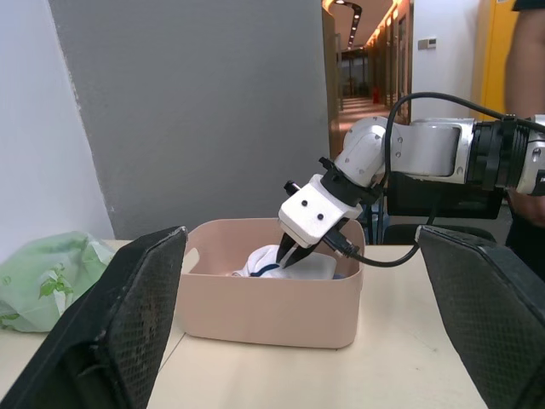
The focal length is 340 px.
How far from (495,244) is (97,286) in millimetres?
84

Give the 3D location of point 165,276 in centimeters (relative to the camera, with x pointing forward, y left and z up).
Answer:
(8.1, 2.5, -1.8)

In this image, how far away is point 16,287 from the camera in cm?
47.3

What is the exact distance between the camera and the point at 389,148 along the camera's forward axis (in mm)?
317

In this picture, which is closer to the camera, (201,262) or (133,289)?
(133,289)

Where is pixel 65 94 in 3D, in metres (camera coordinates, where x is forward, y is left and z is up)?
(0.763, 0.467, 0.243)

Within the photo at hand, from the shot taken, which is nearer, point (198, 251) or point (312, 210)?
point (312, 210)

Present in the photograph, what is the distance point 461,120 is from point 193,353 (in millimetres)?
379

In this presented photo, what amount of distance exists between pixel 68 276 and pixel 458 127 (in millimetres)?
532

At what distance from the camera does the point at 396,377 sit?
13.01 inches

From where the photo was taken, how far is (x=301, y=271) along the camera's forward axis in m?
0.404

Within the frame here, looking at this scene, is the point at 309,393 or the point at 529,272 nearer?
the point at 529,272

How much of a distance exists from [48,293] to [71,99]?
506 millimetres

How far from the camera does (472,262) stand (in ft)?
0.242

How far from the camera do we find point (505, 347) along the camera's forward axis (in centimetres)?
6.5

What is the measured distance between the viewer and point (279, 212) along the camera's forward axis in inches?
12.81

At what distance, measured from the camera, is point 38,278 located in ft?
1.567
